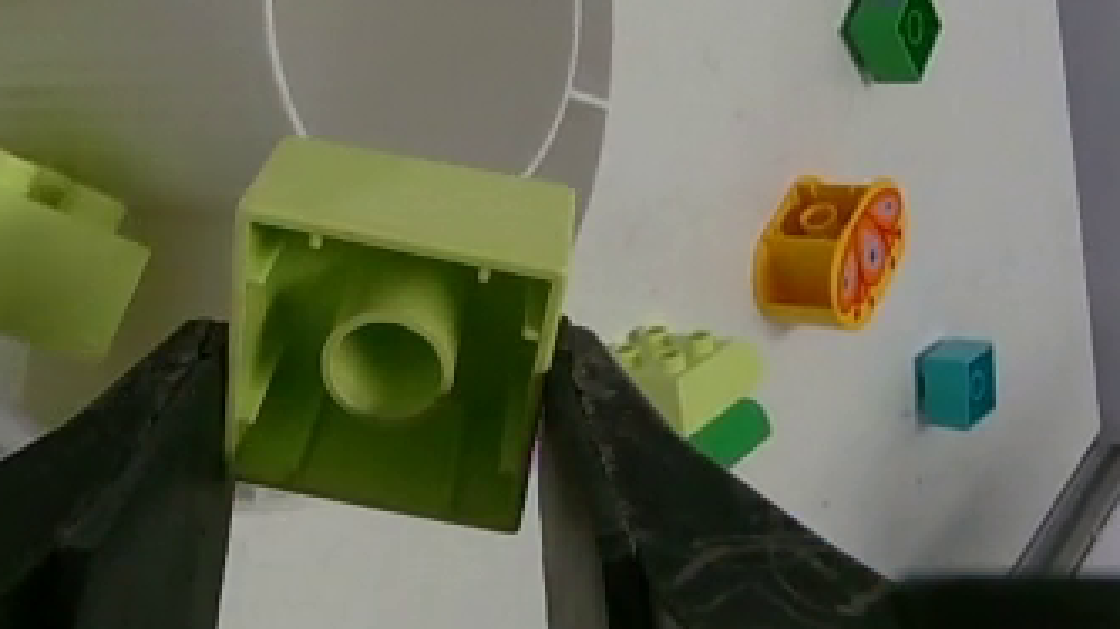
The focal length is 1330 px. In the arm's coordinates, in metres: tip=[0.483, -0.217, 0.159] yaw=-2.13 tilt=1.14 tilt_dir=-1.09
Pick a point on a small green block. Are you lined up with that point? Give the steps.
Small green block: at (398, 280)
Where the gripper would land if lowered vertically: (388, 349)
Error right in the image ≈ -0.009 m
Error up in the image ≈ 0.009 m
Image right, in the arm's axes = (cos(yaw), sin(yaw)) = (cos(-2.13), sin(-2.13)) = (-0.531, -0.848)
Image up, in the arm's axes = (-sin(yaw), cos(yaw)) = (0.848, -0.531)
Move = error right × image right + error up × image up = -0.009 × (-0.531, -0.848) + 0.009 × (0.848, -0.531) = (0.012, 0.003) m
Target = tip + move = (0.483, -0.217) + (0.012, 0.003) = (0.495, -0.214) m
Length of the move = √(0.012² + 0.003²) = 0.012 m
Lined up (within 0.02 m)? 0.012 < 0.02, so yes
